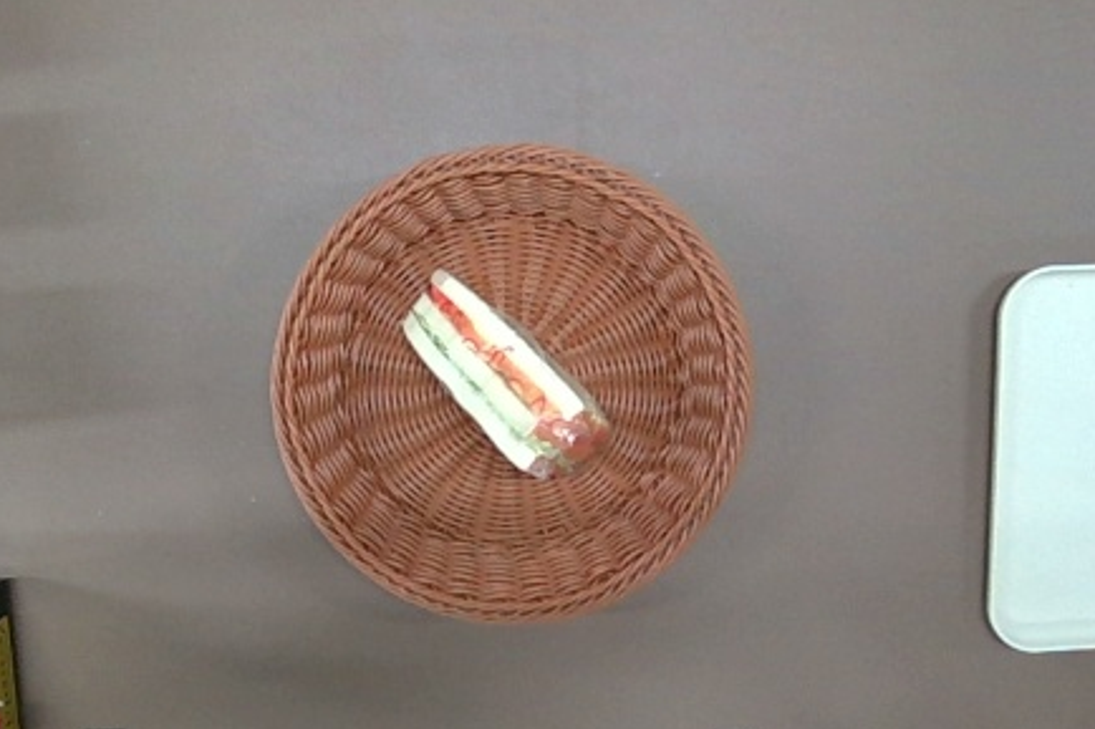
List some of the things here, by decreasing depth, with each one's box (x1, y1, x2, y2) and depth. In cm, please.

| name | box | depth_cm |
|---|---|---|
| brown wicker basket | [272, 146, 752, 623] | 60.0 |
| wrapped sandwich | [404, 270, 608, 479] | 54.6 |

